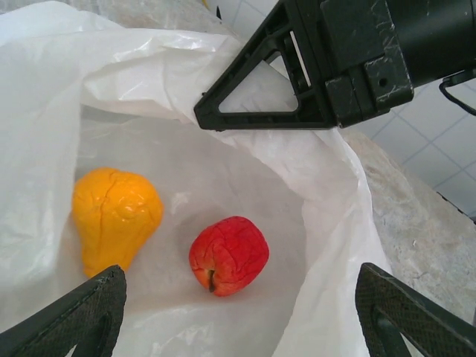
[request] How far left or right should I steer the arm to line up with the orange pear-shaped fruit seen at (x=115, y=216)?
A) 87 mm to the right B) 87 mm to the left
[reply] B)
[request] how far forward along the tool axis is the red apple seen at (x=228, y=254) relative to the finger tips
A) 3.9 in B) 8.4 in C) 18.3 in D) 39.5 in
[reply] A)
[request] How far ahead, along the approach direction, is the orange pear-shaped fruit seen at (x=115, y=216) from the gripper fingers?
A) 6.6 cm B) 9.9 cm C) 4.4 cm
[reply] B)
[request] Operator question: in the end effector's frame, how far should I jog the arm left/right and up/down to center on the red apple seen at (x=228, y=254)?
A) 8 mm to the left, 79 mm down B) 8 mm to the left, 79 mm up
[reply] A)
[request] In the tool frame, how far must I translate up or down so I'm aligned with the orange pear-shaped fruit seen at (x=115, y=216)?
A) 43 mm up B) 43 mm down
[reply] B)
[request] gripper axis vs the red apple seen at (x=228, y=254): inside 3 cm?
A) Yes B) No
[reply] B)
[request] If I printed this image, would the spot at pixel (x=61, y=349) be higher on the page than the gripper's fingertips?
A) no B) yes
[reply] A)
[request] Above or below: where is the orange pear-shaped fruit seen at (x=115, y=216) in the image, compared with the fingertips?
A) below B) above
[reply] B)
